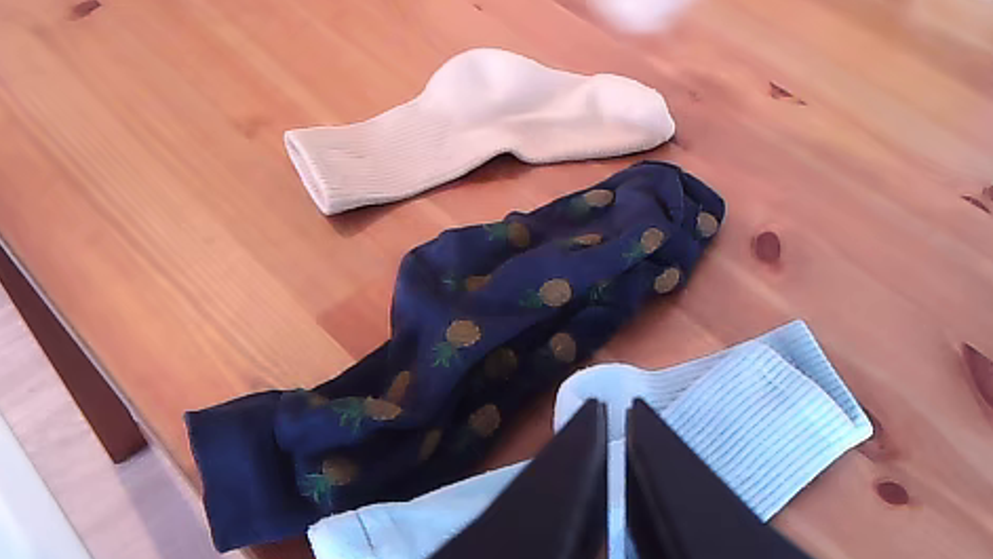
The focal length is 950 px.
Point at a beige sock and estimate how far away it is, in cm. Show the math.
Pixel: (490, 102)
Endpoints: (289, 155), (637, 84)
Apparent span = sqrt((637 - 289)**2 + (155 - 84)**2) = 355 px
True span ~ 20.5 cm
Depth = focal length * true span / apparent span = 950 * 20.5 / 355 = 54.9 cm
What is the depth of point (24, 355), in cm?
128.3
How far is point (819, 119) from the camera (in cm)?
60.1
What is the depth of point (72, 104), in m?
0.568
